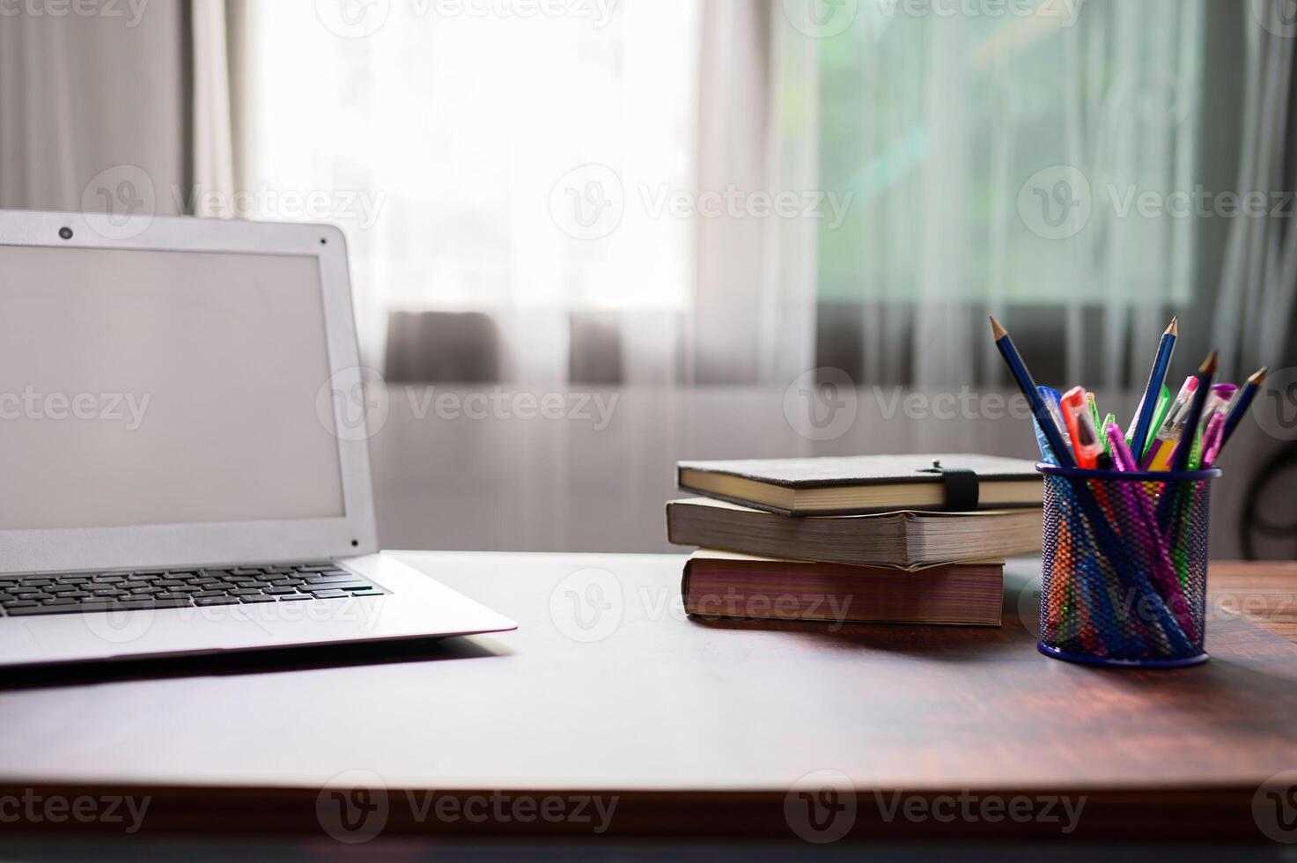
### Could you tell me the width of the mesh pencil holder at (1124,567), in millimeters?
84 mm

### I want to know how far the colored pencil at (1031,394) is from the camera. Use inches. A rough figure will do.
30 in

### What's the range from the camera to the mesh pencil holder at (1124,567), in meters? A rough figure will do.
0.75 m

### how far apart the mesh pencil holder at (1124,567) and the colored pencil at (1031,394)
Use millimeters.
101 mm

